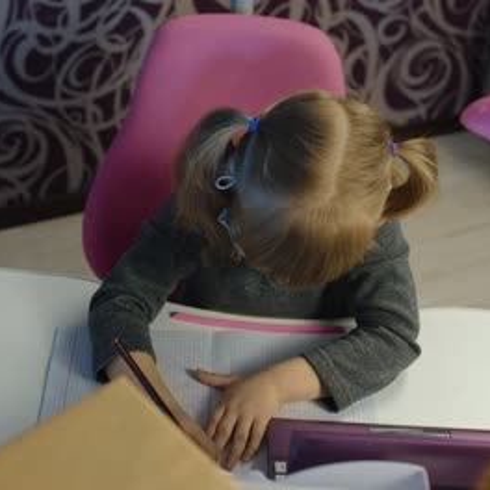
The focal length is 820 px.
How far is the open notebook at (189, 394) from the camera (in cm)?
81.7
